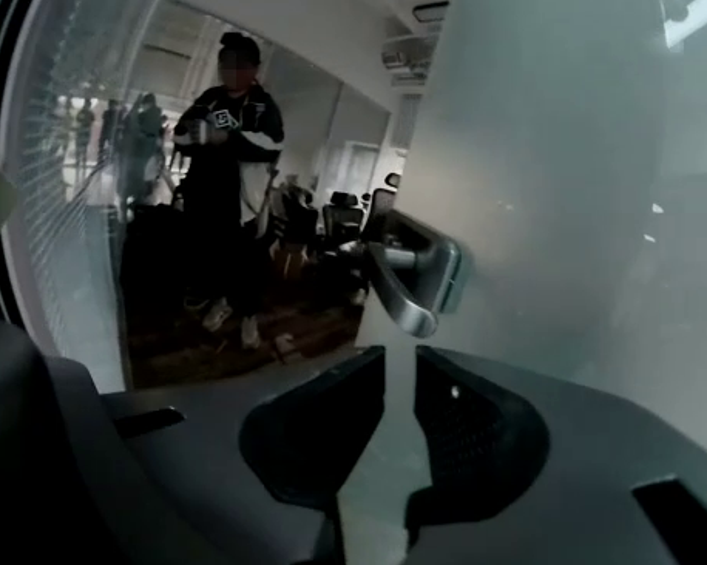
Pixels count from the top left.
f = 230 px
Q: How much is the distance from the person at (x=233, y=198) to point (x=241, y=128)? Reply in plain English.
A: I get 282 mm.
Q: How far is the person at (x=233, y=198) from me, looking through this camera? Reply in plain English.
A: Estimated at 886 mm.
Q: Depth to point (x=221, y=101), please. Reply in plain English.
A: The camera is 658 mm from point (x=221, y=101).
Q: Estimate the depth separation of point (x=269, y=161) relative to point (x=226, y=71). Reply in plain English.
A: Looks like 284 mm.
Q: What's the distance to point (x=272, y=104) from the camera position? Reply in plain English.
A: About 754 mm from the camera.
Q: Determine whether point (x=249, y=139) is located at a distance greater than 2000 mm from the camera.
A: No
